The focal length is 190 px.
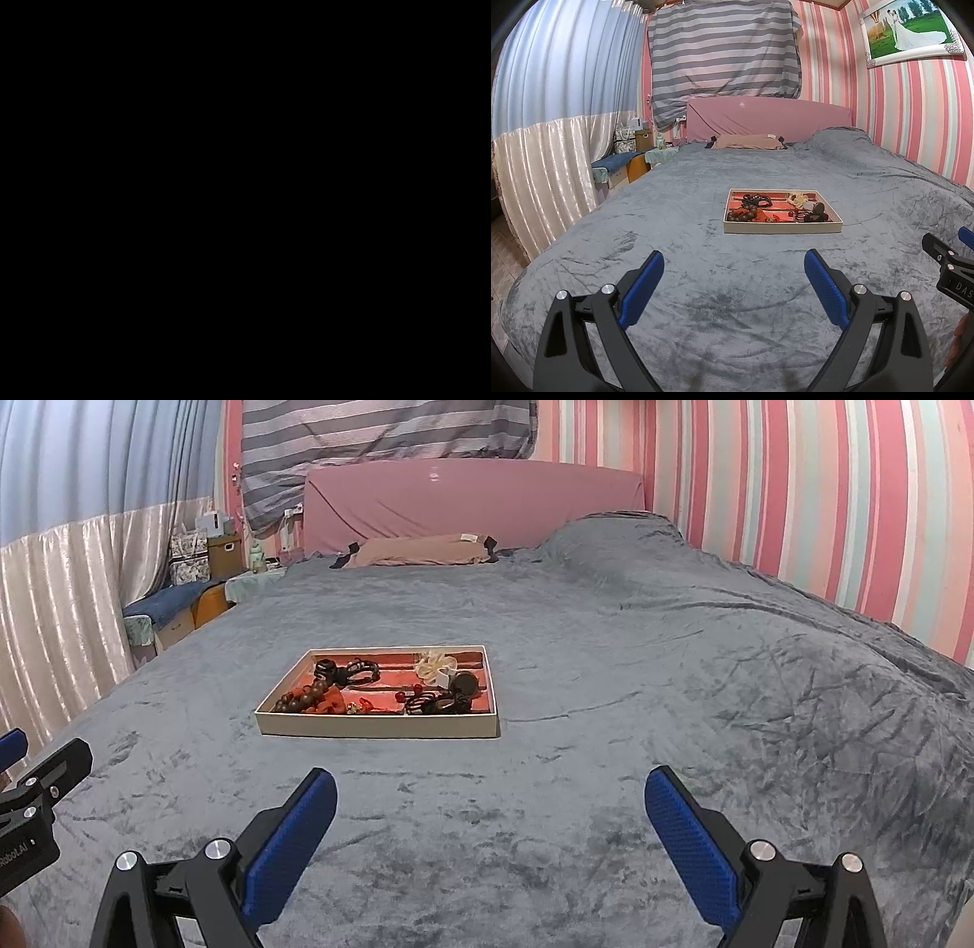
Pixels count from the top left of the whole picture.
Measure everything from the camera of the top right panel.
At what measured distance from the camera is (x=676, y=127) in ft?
6.971

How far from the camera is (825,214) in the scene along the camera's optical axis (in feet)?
1.713

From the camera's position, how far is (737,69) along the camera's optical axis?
1720mm

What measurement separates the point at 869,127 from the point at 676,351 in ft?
7.427

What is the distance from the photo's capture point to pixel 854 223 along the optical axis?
499 millimetres

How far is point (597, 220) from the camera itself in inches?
20.09

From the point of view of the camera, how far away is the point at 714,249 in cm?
42.0

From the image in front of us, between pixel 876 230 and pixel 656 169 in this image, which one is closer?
pixel 876 230

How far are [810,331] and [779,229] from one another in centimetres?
27.9

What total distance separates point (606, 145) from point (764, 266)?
6.942 ft

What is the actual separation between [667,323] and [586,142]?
1653mm

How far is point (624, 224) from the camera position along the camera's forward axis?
1.631 ft

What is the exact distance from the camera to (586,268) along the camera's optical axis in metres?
0.310

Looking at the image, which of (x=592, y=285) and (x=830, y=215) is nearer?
(x=592, y=285)

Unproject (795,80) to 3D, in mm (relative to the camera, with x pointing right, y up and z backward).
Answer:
(706, 1340, -1722)

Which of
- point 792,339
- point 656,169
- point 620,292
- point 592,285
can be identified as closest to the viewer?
point 620,292

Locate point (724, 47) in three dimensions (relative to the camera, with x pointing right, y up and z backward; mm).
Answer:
(-96, 1682, -1581)
